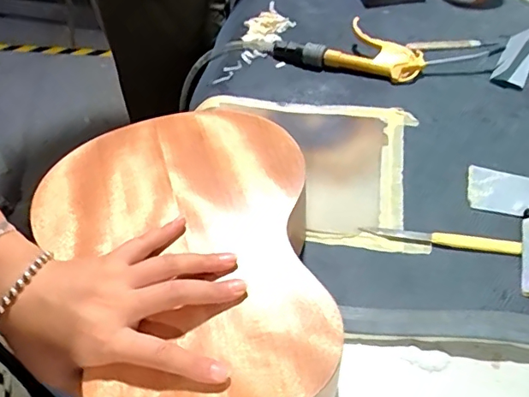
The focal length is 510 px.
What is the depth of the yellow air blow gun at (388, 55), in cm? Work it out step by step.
Edges: (272, 53), (503, 47)
Actual span: about 32.7 cm
Apparent span = sqrt((503 - 272)^2 + (53 - 47)^2) = 231 px
Depth = focal length * actual span / apparent span = 510 * 32.7 / 231 = 72.2 cm
